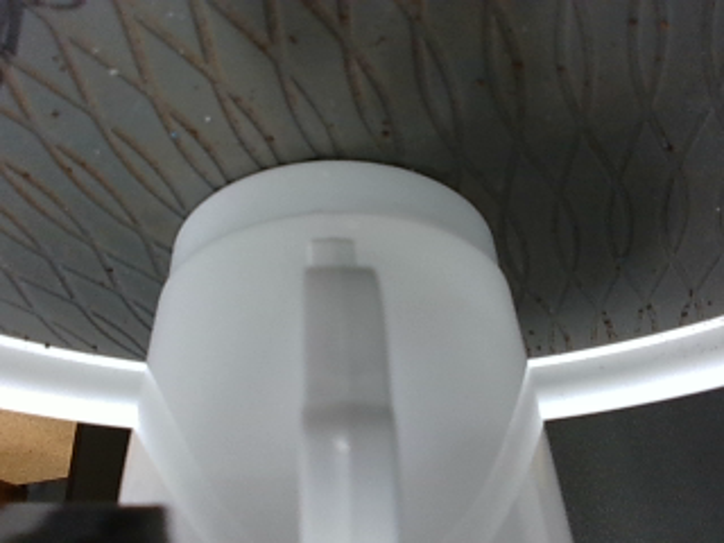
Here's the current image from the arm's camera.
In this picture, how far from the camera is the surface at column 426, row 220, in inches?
4 in.
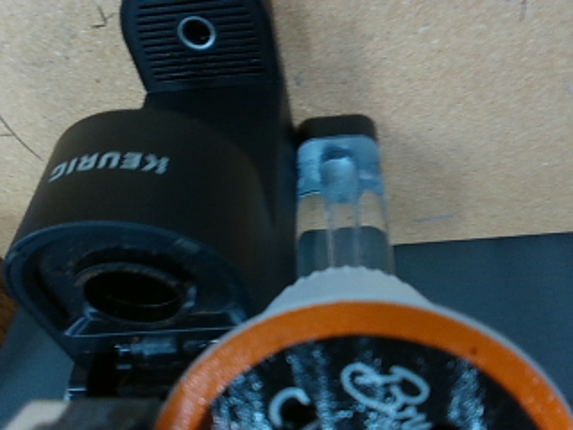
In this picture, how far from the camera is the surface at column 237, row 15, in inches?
17 in.
